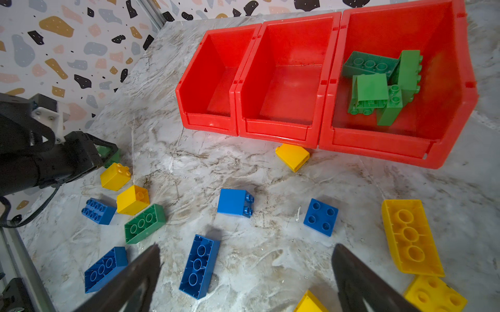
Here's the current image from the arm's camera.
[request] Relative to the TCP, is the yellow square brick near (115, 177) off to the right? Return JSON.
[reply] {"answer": false}
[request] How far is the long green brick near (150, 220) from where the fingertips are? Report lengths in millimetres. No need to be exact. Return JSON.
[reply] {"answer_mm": 261}
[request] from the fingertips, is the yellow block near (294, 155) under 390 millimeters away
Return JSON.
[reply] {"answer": true}
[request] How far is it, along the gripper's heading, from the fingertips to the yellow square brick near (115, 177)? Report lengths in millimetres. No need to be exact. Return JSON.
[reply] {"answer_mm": 231}
